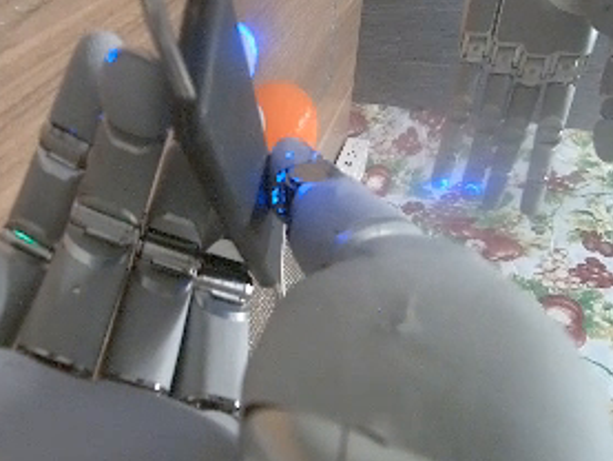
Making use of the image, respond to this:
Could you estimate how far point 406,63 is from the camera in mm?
2085

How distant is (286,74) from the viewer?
0.58 m

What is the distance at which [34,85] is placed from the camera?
209mm

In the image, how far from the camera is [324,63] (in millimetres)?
752

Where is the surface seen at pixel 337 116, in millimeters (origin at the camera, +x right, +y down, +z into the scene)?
(44, -185, 924)

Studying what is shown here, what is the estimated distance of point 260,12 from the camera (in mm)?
466

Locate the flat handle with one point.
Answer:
[209, 56]

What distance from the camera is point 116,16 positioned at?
261 millimetres

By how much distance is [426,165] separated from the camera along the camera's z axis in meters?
1.07

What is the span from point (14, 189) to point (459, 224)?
83.0cm

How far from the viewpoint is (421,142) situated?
1104 mm

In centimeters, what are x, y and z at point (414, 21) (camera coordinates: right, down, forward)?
(37.0, -70.9, 200.2)

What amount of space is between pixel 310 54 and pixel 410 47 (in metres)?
1.50
